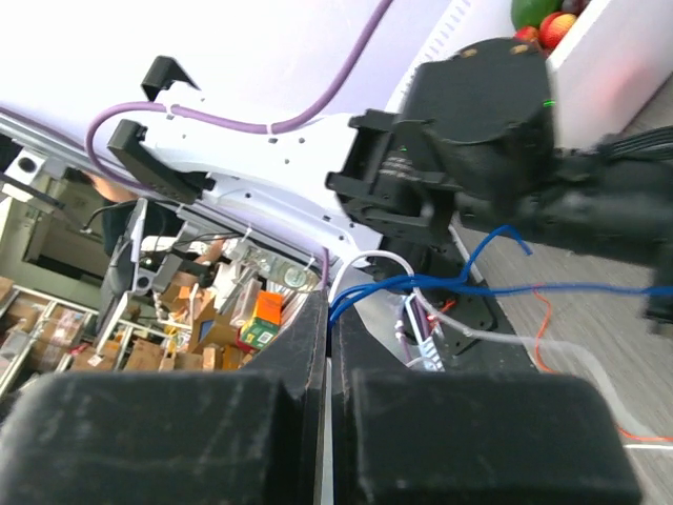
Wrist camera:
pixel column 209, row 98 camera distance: 33.2cm
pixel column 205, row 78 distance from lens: 63.2cm
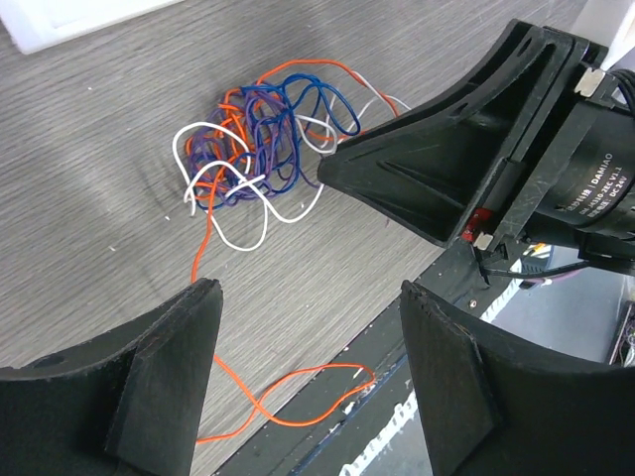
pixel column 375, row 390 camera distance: 35.7cm
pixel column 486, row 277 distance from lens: 42.8cm
